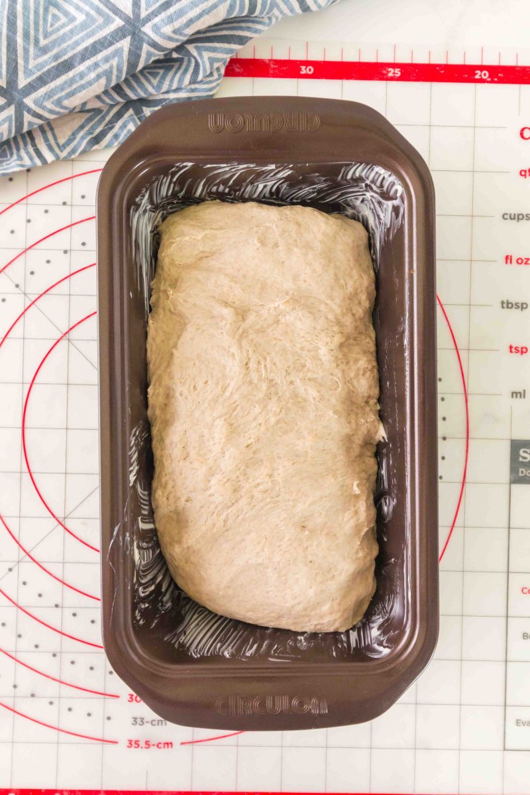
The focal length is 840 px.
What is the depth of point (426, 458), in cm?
41.4
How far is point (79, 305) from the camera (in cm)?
50.8
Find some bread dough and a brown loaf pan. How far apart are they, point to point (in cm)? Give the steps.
Bread dough: pixel (265, 411), depth ≈ 43.5 cm
Brown loaf pan: pixel (407, 488), depth ≈ 42.6 cm
Offset across the image ≈ 8.2 cm
Depth offset = 43.5 − 42.6 = 0.9 cm
Distance = √(offset across the image² + depth offset²) = √(8.2² + 0.9²) = 8.2 cm
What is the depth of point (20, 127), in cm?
48.2
